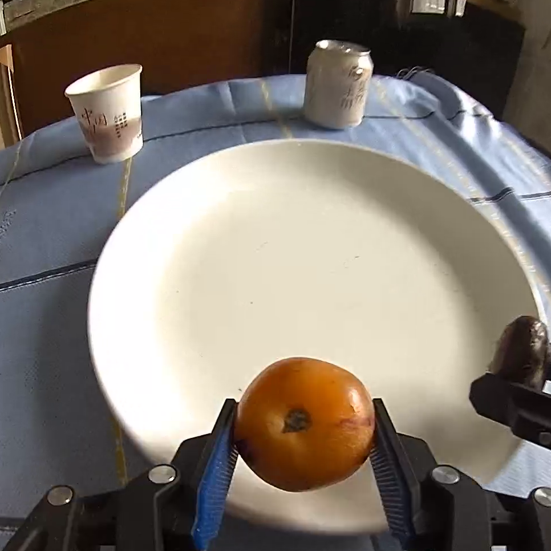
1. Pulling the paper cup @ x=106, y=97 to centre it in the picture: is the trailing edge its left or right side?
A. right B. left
B
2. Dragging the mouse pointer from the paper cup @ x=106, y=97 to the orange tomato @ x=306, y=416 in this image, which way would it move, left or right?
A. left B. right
B
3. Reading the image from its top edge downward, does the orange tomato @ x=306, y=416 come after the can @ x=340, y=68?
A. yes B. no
A
